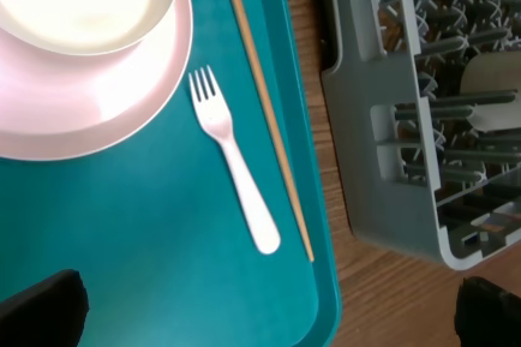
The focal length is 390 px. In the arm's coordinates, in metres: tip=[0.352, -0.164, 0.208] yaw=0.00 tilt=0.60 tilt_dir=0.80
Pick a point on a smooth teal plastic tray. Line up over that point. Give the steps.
Smooth teal plastic tray: at (123, 214)
Where the gripper would land: (148, 187)
Error right in the picture ≈ -0.017 m
Error up in the picture ≈ -0.019 m
Picture right, in the arm's axes = (cos(yaw), sin(yaw)) = (cos(0.00), sin(0.00)) = (1.000, 0.000)
Picture up, in the arm's axes = (-sin(yaw), cos(yaw)) = (0.000, 1.000)
Move = error right × picture right + error up × picture up = -0.017 × (1.000, 0.000) + (-0.019) × (0.000, 1.000) = (-0.017, -0.019) m
New position = tip + move = (0.352, -0.164) + (-0.017, -0.019) = (0.335, -0.183) m
Length of the move = √((-0.017)² + (-0.019)²) = 0.025 m
Already lined up (within 0.02 m)? 0.025 ≥ 0.02, so no
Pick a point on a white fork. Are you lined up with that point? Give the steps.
White fork: at (214, 115)
Where the gripper would land: (148, 187)
Error right in the picture ≈ 0.048 m
Error up in the picture ≈ 0.053 m
Picture right, in the arm's axes = (cos(yaw), sin(yaw)) = (cos(0.00), sin(0.00)) = (1.000, 0.000)
Picture up, in the arm's axes = (-sin(yaw), cos(yaw)) = (0.000, 1.000)
Move = error right × picture right + error up × picture up = 0.048 × (1.000, 0.000) + 0.053 × (0.000, 1.000) = (0.048, 0.053) m
New position = tip + move = (0.352, -0.164) + (0.048, 0.053) = (0.400, -0.111) m
Length of the move = √(0.048² + 0.053²) = 0.072 m
Lined up (within 0.02 m)? 0.072 ≥ 0.02, so no
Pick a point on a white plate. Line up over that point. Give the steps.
White plate: at (27, 103)
Where the gripper would land: (148, 187)
Error right in the picture ≈ -0.075 m
Error up in the picture ≈ 0.058 m
Picture right, in the arm's axes = (cos(yaw), sin(yaw)) = (cos(0.00), sin(0.00)) = (1.000, 0.000)
Picture up, in the arm's axes = (-sin(yaw), cos(yaw)) = (0.000, 1.000)
Move = error right × picture right + error up × picture up = -0.075 × (1.000, 0.000) + 0.058 × (0.000, 1.000) = (-0.075, 0.058) m
New position = tip + move = (0.352, -0.164) + (-0.075, 0.058) = (0.277, -0.106) m
Length of the move = √((-0.075)² + 0.058²) = 0.095 m
Already lined up (within 0.02 m)? 0.095 ≥ 0.02, so no
